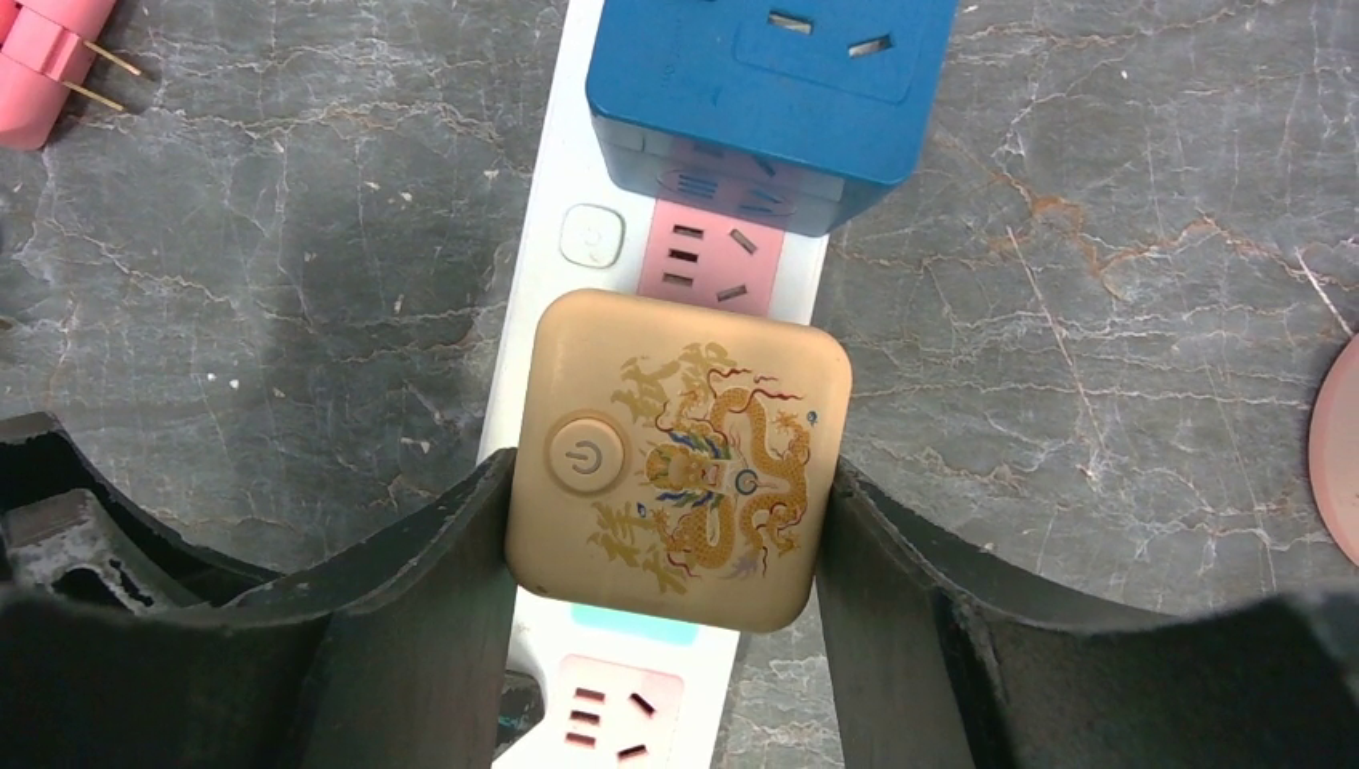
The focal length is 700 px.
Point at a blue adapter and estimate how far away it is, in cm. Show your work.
Position in the image: (762, 103)
Endpoints: (593, 117), (928, 117)
Size in the image = 928 − 593 = 335 px
Actual size ≈ 5.7 cm
Distance = focal length × actual size / size in the image = 700 × 5.7 / 335 = 11.9 cm
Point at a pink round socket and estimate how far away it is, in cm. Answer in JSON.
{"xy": [1332, 441], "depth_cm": 20.4}
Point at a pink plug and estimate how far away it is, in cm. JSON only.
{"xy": [48, 40], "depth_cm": 18.9}
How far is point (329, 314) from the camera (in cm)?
20.8
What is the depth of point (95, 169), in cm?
20.5
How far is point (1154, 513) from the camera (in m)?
0.21
